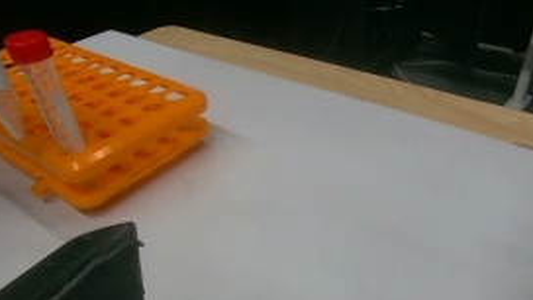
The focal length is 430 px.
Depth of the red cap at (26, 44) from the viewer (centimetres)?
22.3 centimetres
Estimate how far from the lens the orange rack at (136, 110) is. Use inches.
12.4 inches
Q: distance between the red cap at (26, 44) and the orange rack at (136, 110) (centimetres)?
9.6 centimetres
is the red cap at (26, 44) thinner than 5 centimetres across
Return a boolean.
true
